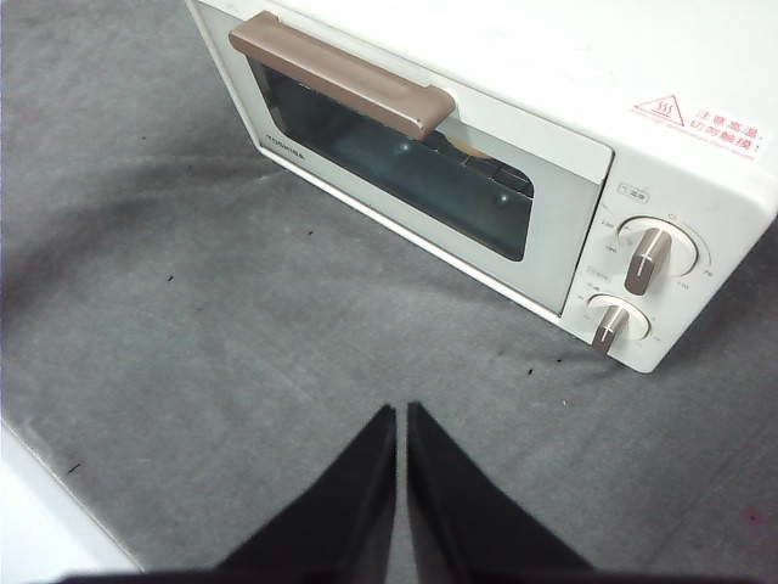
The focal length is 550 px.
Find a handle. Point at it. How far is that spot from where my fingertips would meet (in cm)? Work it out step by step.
Where the fingertips would meet: at (403, 422), depth ≈ 12.3 cm
Handle: at (411, 108), depth ≈ 26.3 cm
Forward = object depth - fingertip depth = 26.3 - 12.3 = 14.0 cm
Right of the fingertips ≈ 0.5 cm
Down from the fingertips ≈ -11.7 cm
Straight-line distance = √(forward² + right² + down²) = √(14.0² + 0.5² + (-11.7)²) = 18.3 cm
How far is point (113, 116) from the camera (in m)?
0.569
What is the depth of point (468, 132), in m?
0.281
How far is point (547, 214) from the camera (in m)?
0.294
